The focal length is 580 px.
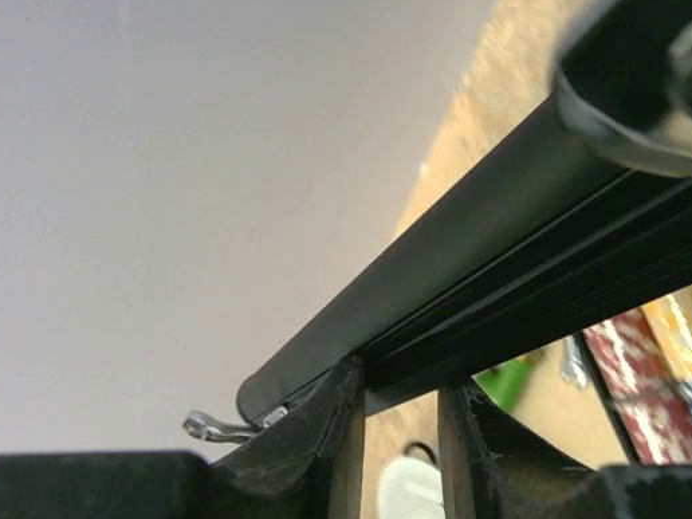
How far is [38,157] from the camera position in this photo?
13.29 inches

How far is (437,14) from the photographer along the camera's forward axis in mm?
374

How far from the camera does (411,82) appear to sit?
412 mm

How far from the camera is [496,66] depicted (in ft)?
1.29

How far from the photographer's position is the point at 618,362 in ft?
0.97

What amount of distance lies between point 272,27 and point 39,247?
20.2cm

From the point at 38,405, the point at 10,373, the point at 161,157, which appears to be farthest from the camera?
the point at 38,405

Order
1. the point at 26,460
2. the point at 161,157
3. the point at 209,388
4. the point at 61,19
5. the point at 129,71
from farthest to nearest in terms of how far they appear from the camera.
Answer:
the point at 209,388 > the point at 161,157 > the point at 129,71 > the point at 61,19 > the point at 26,460

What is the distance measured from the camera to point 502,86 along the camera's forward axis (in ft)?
1.29

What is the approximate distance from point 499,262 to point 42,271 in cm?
38.5

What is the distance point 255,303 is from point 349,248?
0.10 m

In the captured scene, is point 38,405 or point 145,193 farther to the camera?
point 38,405

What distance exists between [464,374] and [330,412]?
0.120 ft

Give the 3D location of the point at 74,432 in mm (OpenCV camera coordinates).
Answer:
(-257, 165, 580)

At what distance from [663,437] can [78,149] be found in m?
0.35

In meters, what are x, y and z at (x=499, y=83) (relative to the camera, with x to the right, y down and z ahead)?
(0.107, -0.122, 0.396)

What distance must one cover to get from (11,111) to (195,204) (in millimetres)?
128

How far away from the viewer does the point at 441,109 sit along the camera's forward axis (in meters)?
0.45

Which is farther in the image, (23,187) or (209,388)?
(209,388)

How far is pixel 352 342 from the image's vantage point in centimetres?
13.2

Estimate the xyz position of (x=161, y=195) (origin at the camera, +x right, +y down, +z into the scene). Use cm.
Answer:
(-11.9, -4.2, 39.6)

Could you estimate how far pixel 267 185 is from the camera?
43.3 cm

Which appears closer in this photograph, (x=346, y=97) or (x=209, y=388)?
(x=346, y=97)
